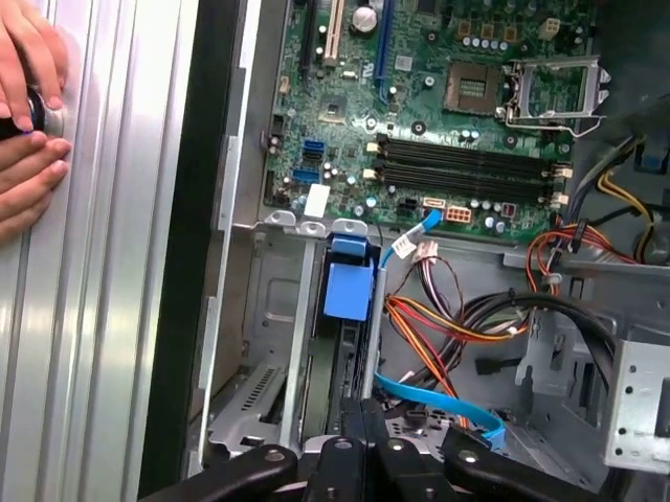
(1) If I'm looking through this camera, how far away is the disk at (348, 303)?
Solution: Maybe 20 centimetres.
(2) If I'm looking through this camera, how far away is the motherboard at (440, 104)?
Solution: Maybe 34 centimetres.
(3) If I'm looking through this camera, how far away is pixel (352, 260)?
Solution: Maybe 20 centimetres.
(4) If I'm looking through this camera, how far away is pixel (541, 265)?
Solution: Maybe 32 centimetres.
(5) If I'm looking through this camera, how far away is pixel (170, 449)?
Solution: Maybe 19 centimetres.
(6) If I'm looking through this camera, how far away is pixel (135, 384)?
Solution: Maybe 37 centimetres.
